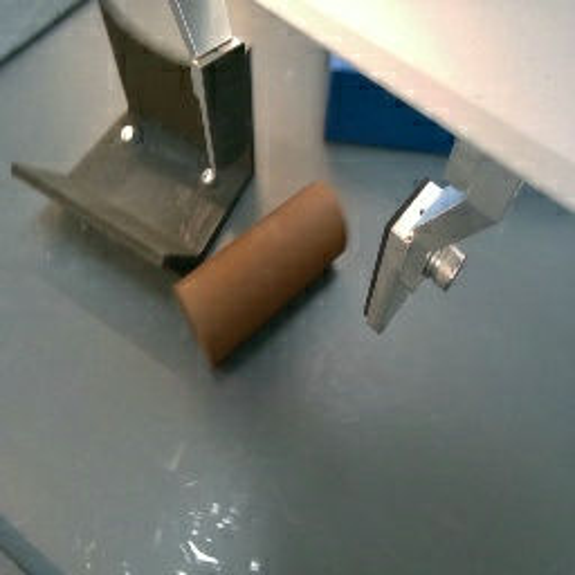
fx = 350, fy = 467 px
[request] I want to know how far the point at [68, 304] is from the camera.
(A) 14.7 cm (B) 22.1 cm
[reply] B
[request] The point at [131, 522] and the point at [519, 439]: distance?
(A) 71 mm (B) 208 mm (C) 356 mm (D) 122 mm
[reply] B
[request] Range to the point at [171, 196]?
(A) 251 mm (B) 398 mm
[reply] A
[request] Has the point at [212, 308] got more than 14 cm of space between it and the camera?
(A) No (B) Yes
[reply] B
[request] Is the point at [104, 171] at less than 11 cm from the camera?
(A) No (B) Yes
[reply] A
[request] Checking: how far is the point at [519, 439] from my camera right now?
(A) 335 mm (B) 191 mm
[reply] B
